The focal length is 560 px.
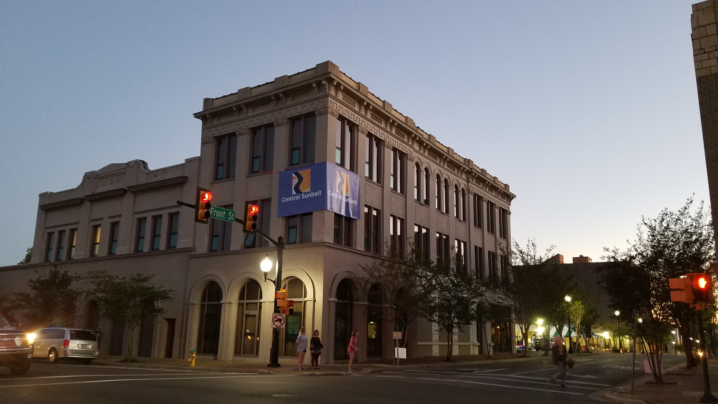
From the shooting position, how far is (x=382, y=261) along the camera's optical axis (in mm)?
31672

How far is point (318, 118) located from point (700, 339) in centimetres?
2284

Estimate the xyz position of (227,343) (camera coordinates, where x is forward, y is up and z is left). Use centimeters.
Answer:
(3116, -787, 730)

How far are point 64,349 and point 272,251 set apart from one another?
11.0m

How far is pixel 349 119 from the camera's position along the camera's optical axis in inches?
1294

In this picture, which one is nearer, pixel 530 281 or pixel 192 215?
pixel 192 215

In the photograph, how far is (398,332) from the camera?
2961 centimetres

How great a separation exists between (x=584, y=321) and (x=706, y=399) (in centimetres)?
5422

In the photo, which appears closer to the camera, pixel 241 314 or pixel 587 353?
pixel 241 314

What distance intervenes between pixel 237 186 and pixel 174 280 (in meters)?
7.32

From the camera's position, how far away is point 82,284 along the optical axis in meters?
40.1

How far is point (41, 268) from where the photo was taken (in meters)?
43.2

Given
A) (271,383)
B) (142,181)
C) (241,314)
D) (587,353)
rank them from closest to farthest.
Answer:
(271,383), (241,314), (142,181), (587,353)

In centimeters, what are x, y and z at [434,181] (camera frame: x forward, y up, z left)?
(4209, 153, -568)

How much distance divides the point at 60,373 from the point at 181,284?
15.8 meters

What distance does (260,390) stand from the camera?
1459 cm

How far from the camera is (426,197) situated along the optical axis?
134ft

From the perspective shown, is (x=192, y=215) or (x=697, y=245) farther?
(x=192, y=215)

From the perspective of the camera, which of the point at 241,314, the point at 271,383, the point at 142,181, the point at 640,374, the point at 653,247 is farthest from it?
the point at 142,181

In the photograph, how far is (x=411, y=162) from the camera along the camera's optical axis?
3903cm

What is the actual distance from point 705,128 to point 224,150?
1037 inches

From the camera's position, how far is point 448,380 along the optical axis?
2027cm

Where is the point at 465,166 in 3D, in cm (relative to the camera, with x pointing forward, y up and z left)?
(4684, 295, -889)
